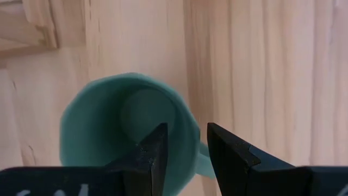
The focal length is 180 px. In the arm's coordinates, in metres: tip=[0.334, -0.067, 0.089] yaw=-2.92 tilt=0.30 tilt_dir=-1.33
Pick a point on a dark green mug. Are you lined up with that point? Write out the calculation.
Dark green mug: at (109, 131)
Going straight down, the gripper lands at: (189, 129)
Offset right in the picture ≈ -0.070 m
Offset up in the picture ≈ -0.014 m
Picture right, in the arm's axes = (cos(yaw), sin(yaw)) = (cos(-2.92), sin(-2.92)) = (-0.976, -0.220)
Picture up, in the arm's axes = (-sin(yaw), cos(yaw)) = (0.220, -0.976)
Move = offset right × picture right + offset up × picture up = -0.070 × (-0.976, -0.220) + (-0.014) × (0.220, -0.976) = (0.065, 0.029) m
New position = tip + move = (0.334, -0.067) + (0.065, 0.029) = (0.399, -0.038) m
Length of the move = √(0.065² + 0.029²) = 0.071 m
Lined up (within 0.02 m)? 0.071 ≥ 0.02, so no
